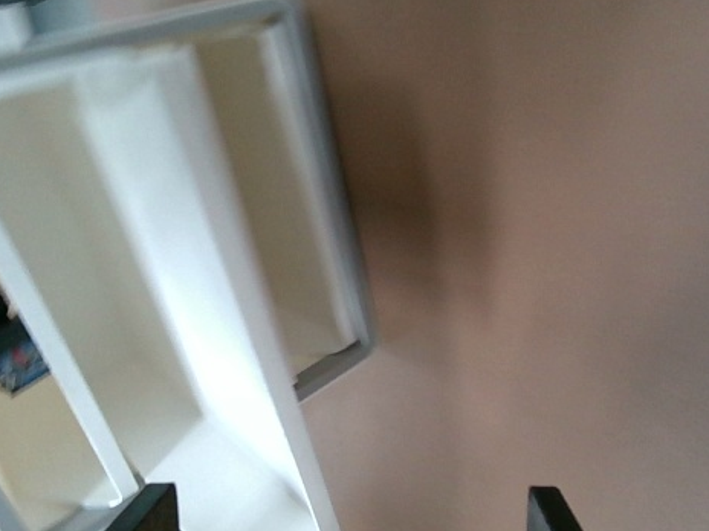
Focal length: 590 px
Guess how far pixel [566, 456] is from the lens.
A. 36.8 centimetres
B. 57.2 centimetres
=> A.
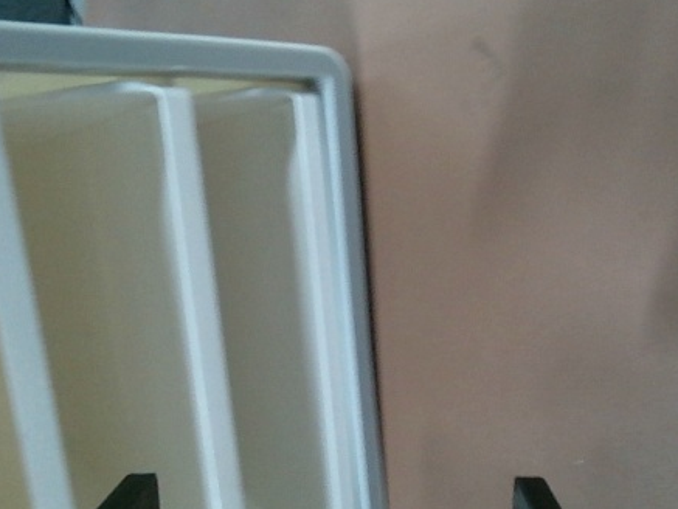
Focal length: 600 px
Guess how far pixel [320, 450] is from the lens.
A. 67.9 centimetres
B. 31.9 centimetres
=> B.
